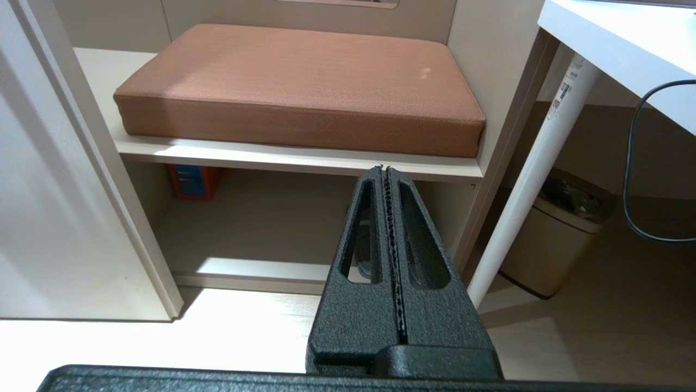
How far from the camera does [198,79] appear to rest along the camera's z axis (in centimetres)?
66.9

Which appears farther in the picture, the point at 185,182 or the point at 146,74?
the point at 185,182

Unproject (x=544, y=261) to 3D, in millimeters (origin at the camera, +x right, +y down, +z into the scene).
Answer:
(491, 159, 875)

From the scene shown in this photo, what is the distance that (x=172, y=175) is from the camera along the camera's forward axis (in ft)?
3.241

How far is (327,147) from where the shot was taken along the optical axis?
2.231 ft

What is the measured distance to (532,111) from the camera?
58.9 centimetres

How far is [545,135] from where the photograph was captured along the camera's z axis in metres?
0.506

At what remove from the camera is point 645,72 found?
1.007 feet

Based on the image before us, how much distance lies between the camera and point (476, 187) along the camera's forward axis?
2.215 ft

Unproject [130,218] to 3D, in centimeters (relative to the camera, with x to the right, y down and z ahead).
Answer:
(-39.0, 3.6, 62.7)

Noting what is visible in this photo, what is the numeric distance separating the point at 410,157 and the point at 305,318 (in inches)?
18.67

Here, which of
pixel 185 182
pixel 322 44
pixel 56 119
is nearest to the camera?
pixel 56 119

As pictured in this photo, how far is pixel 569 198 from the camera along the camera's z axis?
2.600ft

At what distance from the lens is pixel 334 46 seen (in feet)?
2.810

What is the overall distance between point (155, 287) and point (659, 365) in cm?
118.0

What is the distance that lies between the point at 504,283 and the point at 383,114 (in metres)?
0.635

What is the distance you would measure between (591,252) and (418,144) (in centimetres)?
79.0

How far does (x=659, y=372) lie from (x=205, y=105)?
116.1cm

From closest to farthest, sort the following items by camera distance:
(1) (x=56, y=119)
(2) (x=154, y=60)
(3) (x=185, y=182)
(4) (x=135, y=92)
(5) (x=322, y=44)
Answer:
(1) (x=56, y=119), (4) (x=135, y=92), (2) (x=154, y=60), (5) (x=322, y=44), (3) (x=185, y=182)

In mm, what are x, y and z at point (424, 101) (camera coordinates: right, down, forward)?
(142, -179, 657)

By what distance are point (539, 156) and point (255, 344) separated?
2.306 ft

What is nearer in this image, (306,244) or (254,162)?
(254,162)

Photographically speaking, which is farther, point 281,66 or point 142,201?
point 142,201
